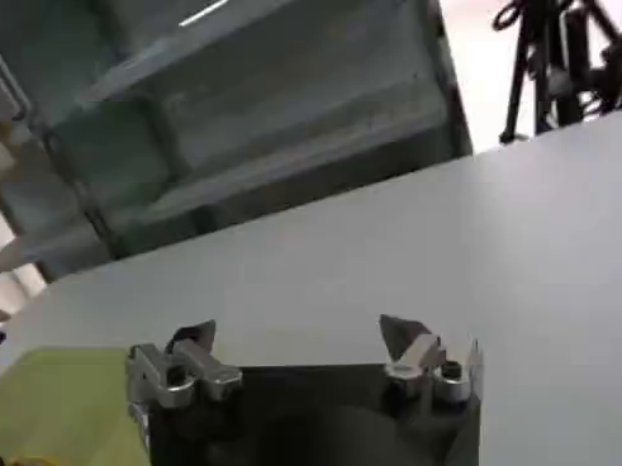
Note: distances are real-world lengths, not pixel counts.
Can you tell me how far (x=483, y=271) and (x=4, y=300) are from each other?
8.694 ft

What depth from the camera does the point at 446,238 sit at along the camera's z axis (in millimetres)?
417

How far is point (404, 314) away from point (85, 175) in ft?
3.792

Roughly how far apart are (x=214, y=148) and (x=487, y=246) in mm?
1197

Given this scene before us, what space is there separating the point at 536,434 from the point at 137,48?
4.956 feet

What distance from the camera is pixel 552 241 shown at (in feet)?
1.178

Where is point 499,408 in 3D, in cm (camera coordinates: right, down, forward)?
(10.5, 9.8, 23.5)

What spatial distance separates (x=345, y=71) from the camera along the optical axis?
126.4 centimetres

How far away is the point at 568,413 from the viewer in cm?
22.1

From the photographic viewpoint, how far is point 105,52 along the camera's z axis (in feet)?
4.483

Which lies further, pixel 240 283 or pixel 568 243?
pixel 240 283

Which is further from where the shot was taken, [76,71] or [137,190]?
[137,190]

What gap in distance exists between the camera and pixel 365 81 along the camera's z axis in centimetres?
126.5

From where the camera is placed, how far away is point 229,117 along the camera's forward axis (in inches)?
54.29

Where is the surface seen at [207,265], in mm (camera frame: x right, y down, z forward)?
(-136, 42, 542)

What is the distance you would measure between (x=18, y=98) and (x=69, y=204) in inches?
11.50

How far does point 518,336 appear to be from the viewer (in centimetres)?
27.8

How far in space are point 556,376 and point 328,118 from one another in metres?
1.175

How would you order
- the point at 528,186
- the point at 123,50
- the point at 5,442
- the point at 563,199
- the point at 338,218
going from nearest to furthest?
the point at 5,442
the point at 563,199
the point at 528,186
the point at 338,218
the point at 123,50

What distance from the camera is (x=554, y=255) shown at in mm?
342

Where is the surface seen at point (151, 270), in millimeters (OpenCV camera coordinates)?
(-230, 54, 592)

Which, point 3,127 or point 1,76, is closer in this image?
point 1,76

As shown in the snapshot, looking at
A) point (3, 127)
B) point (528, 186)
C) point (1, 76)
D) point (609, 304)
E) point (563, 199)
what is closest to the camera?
point (609, 304)
